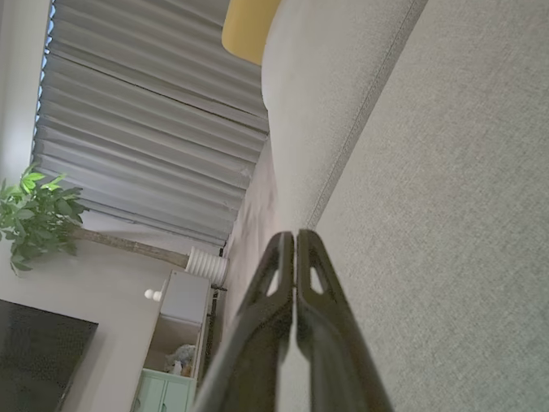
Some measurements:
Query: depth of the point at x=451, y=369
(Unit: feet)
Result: 0.6
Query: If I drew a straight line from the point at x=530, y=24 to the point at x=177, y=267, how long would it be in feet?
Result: 11.8
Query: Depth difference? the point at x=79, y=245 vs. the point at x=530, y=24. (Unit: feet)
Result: 11.0
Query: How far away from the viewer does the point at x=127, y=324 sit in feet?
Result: 10.0
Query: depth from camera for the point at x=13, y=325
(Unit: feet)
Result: 8.6
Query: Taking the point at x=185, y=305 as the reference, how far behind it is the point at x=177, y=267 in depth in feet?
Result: 2.1
